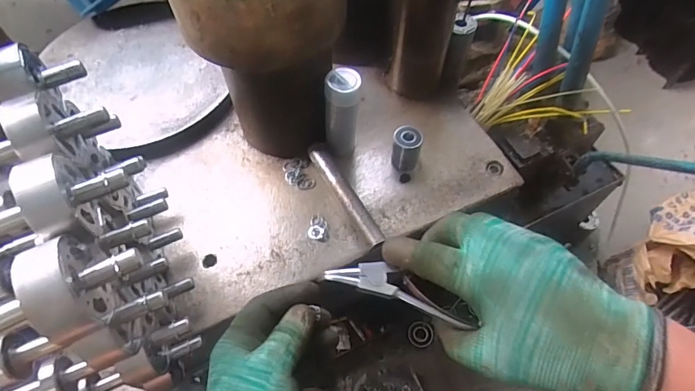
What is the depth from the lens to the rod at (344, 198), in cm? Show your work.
Edges: (313, 145), (378, 243)
True size across the view ~ 12.6 cm
Size in pixels = sqrt((378 - 313)**2 + (243 - 145)**2) = 118 px
Focal length ~ 420 px
Distance from the camera = focal length * true size / size in pixels = 420 * 12.6 / 118 = 44.8 cm
